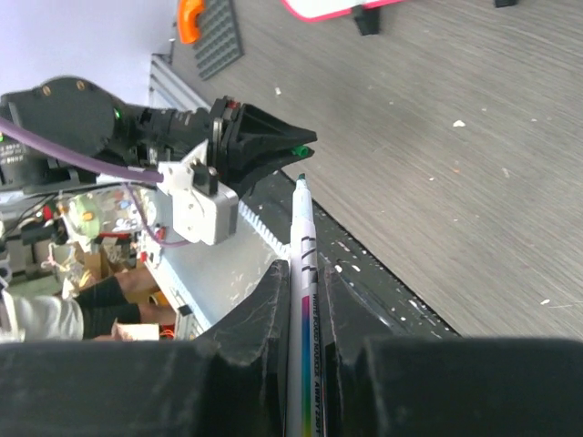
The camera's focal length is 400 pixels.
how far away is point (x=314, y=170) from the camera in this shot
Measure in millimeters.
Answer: Somewhere near 546 millimeters.
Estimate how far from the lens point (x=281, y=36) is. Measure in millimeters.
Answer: It's 539 millimeters away.
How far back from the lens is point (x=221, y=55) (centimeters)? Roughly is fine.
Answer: About 64 centimeters from the camera.
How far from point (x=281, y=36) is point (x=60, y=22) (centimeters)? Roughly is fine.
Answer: It comes to 44 centimeters.
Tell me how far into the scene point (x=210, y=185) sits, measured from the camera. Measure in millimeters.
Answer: Roughly 281 millimeters from the viewpoint.
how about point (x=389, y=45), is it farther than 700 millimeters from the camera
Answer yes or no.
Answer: no
